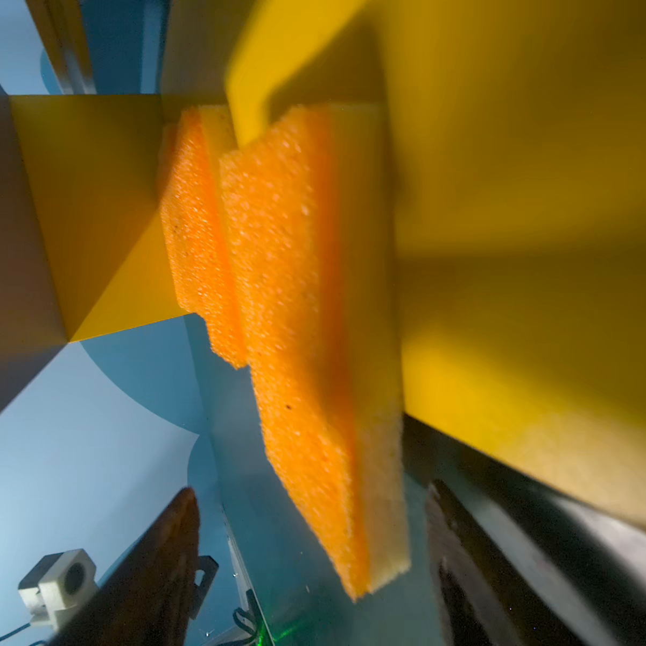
Relative to the claw's center line in the wrist camera, how far up or down is the orange sponge near (306, 182)? A rough figure will do.
Up 7 cm.
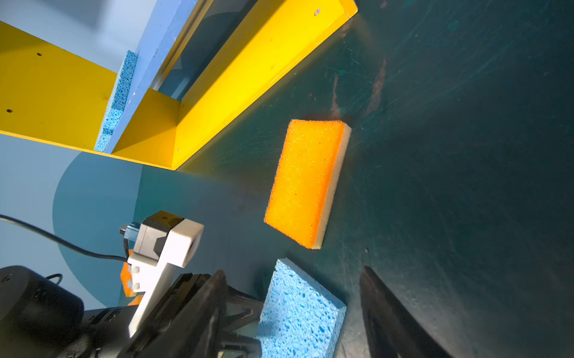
Relative to the claw's center line in the wrist camera, how far up or down is the blue sponge near (303, 312)? A rough figure will do.
Down 11 cm.
